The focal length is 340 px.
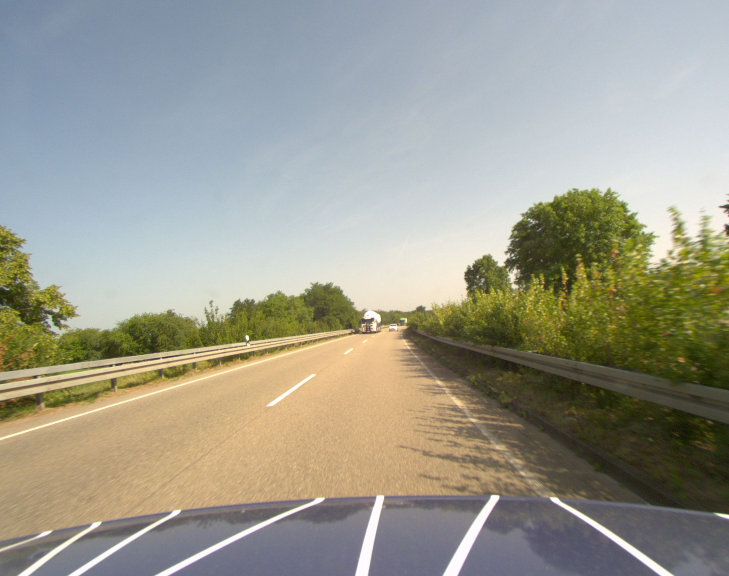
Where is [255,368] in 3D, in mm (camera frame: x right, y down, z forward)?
(-4690, 3401, 14106)

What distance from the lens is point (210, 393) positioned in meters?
9.01

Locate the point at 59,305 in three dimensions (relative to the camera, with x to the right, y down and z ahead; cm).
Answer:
(-1364, 82, 1554)

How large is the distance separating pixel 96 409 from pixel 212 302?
1475 cm

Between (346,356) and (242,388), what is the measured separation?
841 centimetres

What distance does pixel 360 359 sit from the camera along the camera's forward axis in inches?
616

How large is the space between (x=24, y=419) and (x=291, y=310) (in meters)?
59.0

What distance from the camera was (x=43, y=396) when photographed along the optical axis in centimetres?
721

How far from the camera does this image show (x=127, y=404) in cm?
803

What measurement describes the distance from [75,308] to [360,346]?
16.2 meters

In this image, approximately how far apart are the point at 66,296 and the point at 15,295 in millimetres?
2148

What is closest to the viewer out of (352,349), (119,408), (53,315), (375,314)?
(119,408)

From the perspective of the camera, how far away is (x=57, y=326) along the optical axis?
52.7ft

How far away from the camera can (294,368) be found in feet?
44.6

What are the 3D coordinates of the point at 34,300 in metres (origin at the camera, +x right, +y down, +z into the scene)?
(-13.95, 0.58, 14.78)

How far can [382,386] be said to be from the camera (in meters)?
8.78

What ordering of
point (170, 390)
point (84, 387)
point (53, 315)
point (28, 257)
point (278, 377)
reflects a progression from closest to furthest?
point (84, 387)
point (170, 390)
point (278, 377)
point (28, 257)
point (53, 315)

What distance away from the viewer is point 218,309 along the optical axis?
22.3 metres

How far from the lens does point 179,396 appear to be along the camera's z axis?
8715mm

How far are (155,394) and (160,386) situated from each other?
2.29 metres

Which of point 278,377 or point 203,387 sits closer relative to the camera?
point 203,387

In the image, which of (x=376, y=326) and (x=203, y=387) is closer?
(x=203, y=387)

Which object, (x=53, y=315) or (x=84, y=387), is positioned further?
(x=53, y=315)
